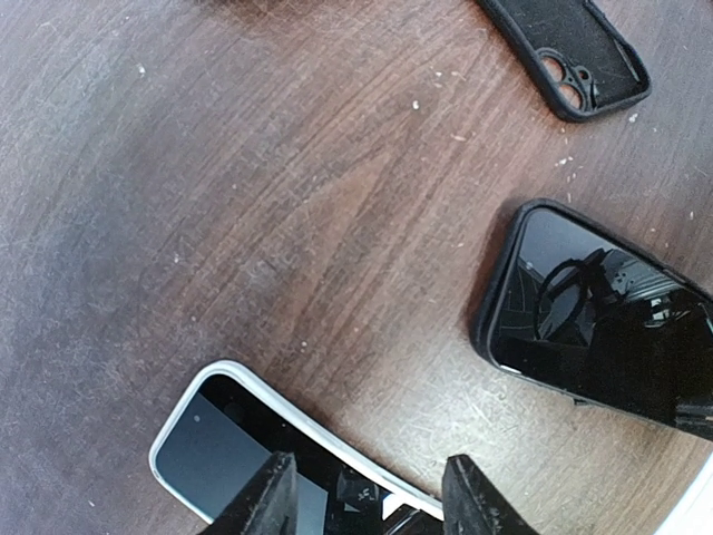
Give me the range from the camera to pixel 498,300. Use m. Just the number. 0.144
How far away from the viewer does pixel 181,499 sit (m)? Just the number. 0.141
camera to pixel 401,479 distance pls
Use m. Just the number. 0.153
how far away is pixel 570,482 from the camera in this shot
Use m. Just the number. 0.152
